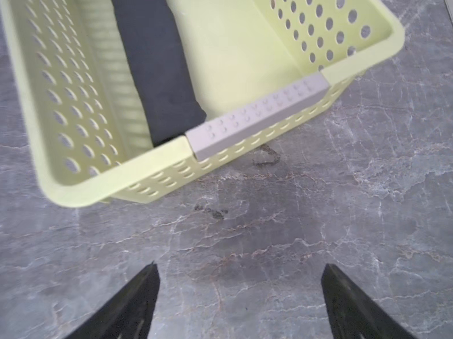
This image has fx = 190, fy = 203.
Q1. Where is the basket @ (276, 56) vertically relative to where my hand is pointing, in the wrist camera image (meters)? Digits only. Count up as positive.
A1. 0.092

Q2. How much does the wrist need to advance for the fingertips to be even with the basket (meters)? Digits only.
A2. 0.174

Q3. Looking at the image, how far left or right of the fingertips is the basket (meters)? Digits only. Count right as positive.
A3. 0.042

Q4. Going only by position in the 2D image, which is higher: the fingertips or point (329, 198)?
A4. point (329, 198)

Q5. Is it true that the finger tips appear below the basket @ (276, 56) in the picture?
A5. yes

